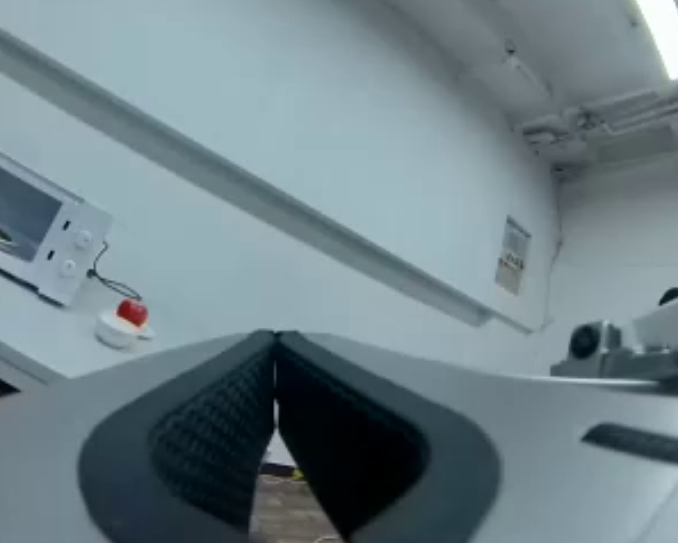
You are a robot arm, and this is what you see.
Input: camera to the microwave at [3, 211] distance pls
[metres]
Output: 0.70
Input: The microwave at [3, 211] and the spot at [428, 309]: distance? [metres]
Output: 2.41
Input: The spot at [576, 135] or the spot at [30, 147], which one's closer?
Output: spot at [30, 147]
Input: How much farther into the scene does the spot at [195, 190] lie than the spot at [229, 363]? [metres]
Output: 1.44
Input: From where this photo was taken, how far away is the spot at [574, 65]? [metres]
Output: 2.18
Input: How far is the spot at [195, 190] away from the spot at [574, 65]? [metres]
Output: 2.88
